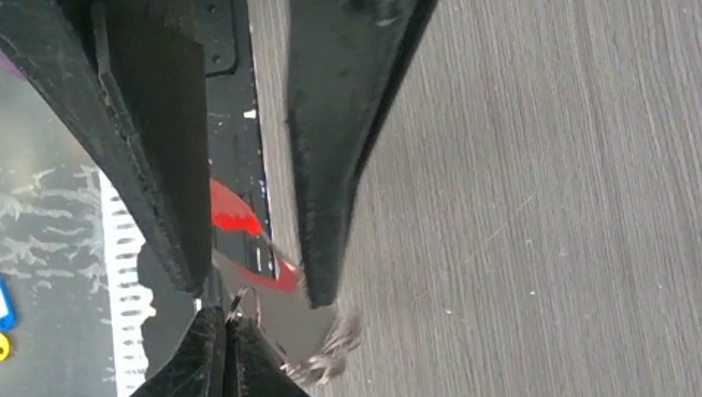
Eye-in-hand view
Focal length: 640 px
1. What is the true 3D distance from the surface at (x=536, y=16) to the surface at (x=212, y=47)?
23cm.
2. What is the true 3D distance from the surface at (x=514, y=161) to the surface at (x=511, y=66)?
7cm.
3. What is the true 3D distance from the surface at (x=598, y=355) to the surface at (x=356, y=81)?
40cm.
